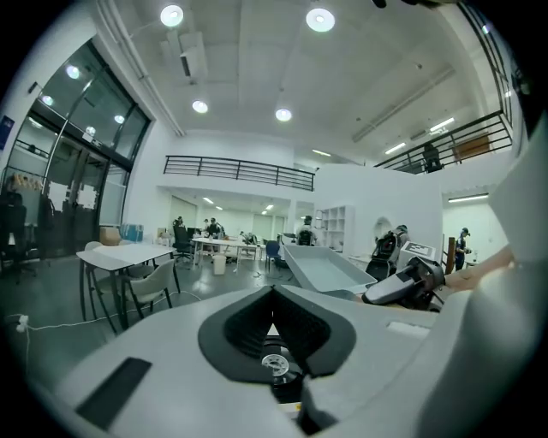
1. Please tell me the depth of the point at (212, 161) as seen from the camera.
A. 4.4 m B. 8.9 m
A
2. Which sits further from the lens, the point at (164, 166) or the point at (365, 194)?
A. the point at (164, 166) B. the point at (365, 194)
A
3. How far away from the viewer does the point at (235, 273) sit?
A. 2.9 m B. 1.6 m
A
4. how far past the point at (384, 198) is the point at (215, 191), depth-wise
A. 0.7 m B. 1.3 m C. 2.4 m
C
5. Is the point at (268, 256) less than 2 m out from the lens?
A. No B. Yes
A
